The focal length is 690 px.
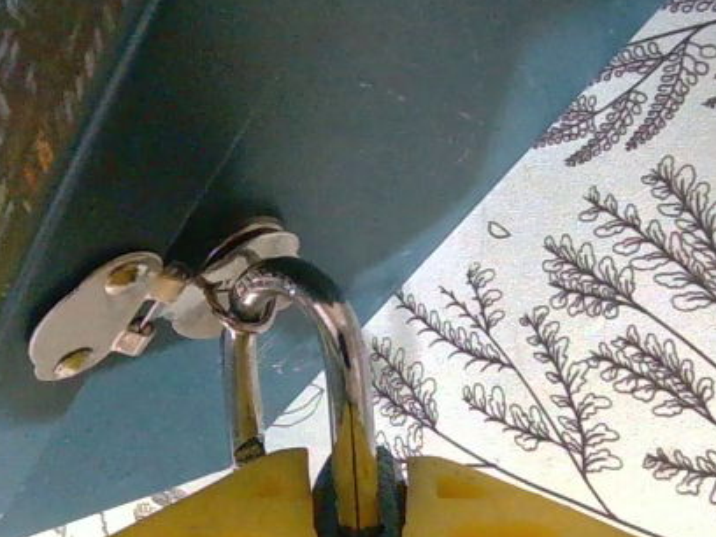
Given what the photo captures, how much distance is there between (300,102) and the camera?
0.217 feet

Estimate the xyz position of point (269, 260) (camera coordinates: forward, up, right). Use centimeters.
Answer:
(8.0, 0.1, -1.0)

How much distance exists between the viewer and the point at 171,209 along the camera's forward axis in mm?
67

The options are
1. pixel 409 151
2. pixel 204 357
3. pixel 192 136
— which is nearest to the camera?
pixel 192 136

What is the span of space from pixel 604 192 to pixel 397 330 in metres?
0.047

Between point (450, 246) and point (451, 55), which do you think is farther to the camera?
point (450, 246)

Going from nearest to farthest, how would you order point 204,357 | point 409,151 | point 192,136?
1. point 192,136
2. point 409,151
3. point 204,357

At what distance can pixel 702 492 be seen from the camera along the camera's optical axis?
0.316 ft

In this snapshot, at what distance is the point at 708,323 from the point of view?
0.094m

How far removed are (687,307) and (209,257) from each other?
6.5 cm

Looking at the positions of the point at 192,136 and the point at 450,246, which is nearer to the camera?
the point at 192,136

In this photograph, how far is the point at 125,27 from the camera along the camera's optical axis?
0.163 ft

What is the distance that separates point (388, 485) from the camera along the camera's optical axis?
0.258ft

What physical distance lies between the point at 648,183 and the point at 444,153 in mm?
31

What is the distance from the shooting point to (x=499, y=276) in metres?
0.115

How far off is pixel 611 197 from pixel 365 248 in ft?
0.123

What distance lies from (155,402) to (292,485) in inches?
1.43

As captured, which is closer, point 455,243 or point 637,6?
point 637,6

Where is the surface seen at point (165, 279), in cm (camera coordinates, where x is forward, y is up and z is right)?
(7.4, -0.1, -2.1)

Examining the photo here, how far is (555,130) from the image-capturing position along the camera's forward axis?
10.7 cm

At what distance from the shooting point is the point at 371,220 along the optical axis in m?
0.095

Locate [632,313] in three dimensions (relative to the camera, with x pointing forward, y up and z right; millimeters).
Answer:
(101, -6, 40)
